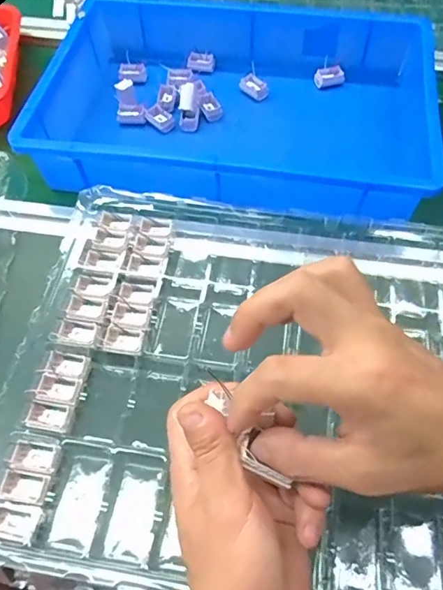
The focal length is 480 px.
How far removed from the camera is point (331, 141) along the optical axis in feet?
2.03

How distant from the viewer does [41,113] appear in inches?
21.35

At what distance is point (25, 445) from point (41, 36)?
610mm

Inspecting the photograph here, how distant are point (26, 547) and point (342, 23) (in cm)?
65.9

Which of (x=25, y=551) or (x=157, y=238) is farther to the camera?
(x=157, y=238)

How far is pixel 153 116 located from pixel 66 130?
0.11 meters

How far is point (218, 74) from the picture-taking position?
26.44 inches

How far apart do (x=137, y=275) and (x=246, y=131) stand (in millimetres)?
262

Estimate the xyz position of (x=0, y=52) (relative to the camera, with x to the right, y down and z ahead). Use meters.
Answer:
(-0.310, -0.340, 0.688)

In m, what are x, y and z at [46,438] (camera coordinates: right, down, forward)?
(-0.140, 0.115, 0.386)

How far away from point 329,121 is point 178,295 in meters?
0.34

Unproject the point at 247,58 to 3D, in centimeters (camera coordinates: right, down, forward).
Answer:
(3.5, -31.5, 65.2)

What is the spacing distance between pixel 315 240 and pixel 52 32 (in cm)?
53.0

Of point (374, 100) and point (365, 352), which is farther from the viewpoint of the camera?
point (374, 100)

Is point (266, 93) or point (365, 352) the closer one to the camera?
point (365, 352)

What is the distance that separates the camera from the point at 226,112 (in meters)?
0.62

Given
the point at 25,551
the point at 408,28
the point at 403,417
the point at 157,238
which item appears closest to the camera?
the point at 403,417

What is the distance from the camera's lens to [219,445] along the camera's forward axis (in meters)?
0.23

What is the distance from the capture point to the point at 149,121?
0.61m

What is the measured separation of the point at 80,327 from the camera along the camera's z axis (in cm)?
44.2

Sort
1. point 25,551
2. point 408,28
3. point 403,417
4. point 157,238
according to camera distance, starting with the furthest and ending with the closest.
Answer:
point 408,28
point 157,238
point 25,551
point 403,417

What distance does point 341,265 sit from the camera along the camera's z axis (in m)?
0.24

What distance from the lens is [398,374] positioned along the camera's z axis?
0.680 ft
